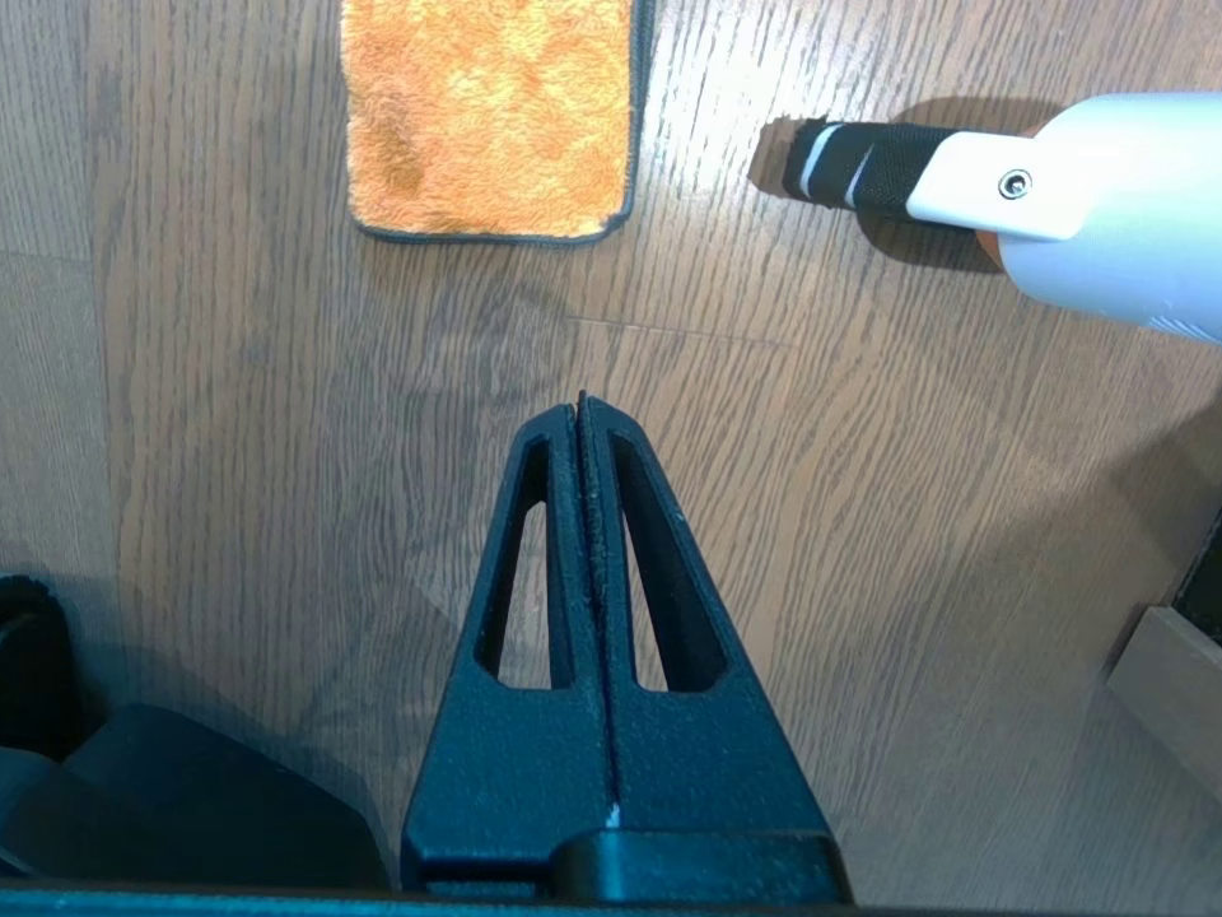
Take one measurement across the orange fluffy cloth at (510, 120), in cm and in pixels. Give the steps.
True span ≈ 13.8 cm
Opposite edges: (349, 120), (637, 120)
Apparent span = 637 - 349 = 288 px
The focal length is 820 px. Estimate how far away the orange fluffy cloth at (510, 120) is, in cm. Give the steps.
Distance from the camera = focal length * true span / apparent span = 820 * 13.8 / 288 = 39.3 cm
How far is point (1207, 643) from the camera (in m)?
0.44
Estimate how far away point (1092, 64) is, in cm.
38.0
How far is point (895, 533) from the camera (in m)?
0.47
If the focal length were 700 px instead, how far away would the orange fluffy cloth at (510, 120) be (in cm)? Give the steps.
Distance from the camera = focal length * true span / apparent span = 700 * 13.8 / 288 = 33.5 cm
